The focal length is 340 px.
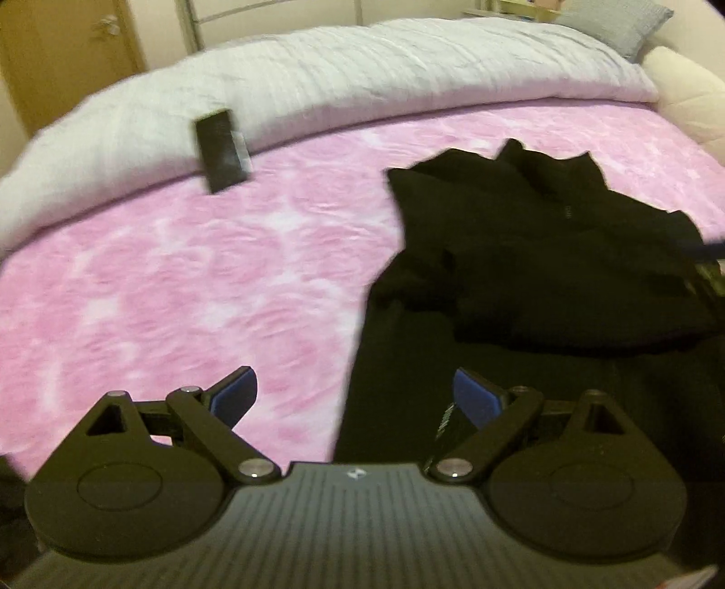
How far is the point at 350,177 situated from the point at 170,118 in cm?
36.1

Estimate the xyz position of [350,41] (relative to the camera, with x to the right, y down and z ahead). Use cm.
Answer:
(-1.9, -55.9, 60.5)

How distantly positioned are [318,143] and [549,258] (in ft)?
1.35

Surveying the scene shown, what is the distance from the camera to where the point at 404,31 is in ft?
2.18

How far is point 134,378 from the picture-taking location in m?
0.29

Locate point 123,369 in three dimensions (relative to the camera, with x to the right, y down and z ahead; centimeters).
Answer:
(-25.4, 8.1, 29.6)

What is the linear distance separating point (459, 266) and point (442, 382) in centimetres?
11.8

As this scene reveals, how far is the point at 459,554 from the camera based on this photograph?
39mm

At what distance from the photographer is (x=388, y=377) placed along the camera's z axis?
27.2cm

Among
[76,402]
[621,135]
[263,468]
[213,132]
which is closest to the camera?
[263,468]

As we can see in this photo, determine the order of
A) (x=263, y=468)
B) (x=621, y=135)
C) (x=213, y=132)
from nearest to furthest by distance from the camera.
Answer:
(x=263, y=468) < (x=213, y=132) < (x=621, y=135)

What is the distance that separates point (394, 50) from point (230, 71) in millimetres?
339

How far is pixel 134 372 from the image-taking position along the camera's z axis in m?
0.29

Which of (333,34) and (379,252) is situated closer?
(379,252)

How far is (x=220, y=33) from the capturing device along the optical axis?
1.22 m

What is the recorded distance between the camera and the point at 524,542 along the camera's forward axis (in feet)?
0.13

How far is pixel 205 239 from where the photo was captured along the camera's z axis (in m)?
0.41

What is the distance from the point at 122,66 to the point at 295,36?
46.96 inches

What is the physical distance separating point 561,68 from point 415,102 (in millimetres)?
448

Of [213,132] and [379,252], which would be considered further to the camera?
[213,132]

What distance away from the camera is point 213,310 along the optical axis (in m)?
0.34

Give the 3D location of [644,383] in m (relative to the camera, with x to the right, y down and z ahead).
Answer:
(0.276, 0.087, 0.235)

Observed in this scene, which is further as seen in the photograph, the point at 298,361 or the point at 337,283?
the point at 337,283
